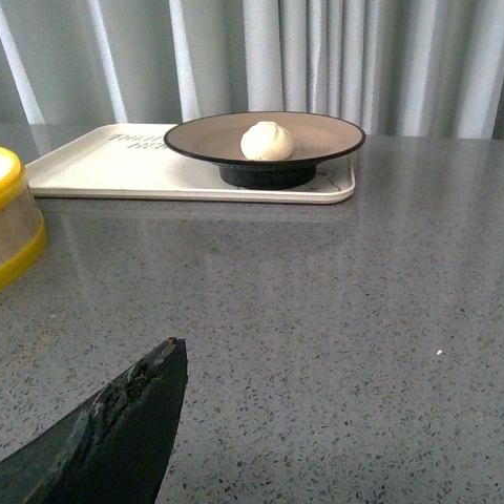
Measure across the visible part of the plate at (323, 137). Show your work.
Physical size ≈ 18.2 cm
Edges: (174, 150), (354, 150)
Size in pixels = 354 − 174 = 180 px
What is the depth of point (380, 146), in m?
0.641
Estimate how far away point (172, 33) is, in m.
0.651
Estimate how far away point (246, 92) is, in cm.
69.5
